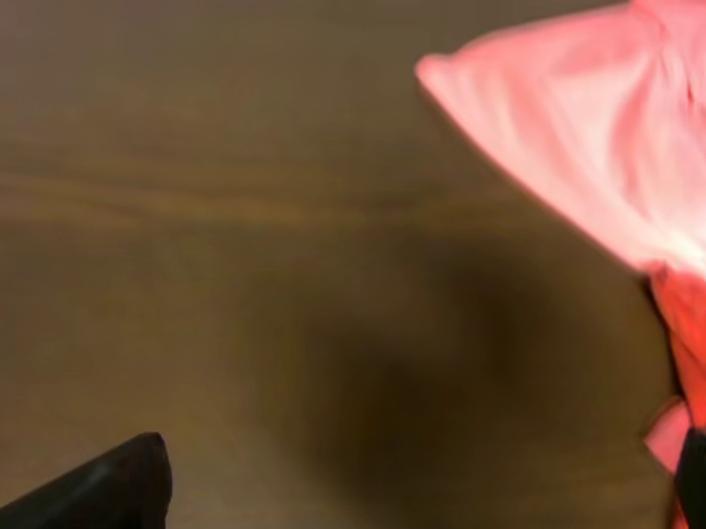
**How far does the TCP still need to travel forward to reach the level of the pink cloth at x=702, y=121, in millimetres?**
314 mm

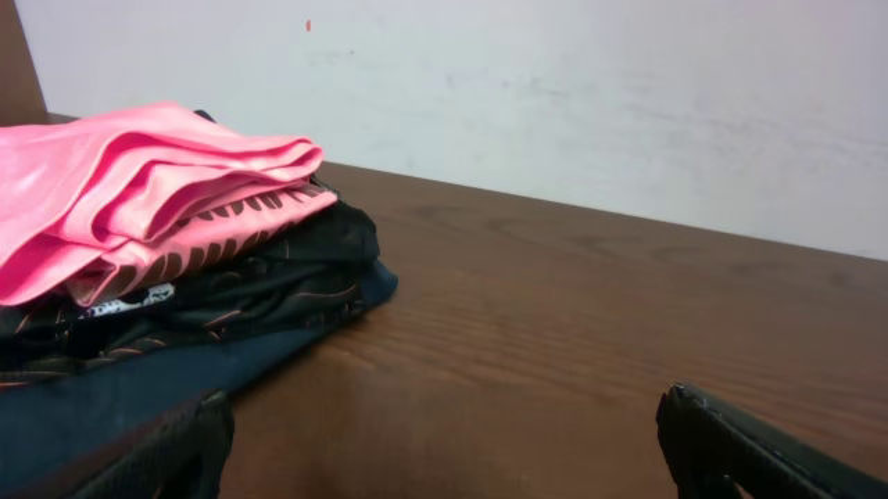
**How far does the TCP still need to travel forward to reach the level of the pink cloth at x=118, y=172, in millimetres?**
124 mm

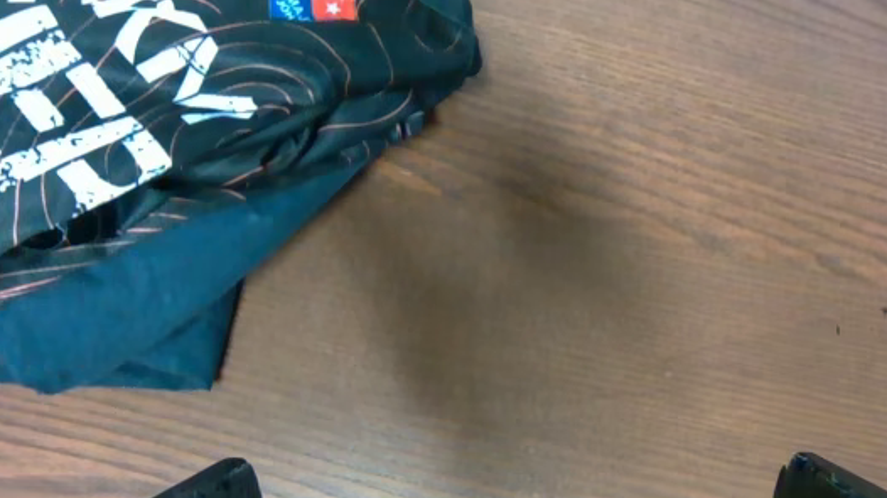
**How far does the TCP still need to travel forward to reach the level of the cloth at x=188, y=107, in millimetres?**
158 mm

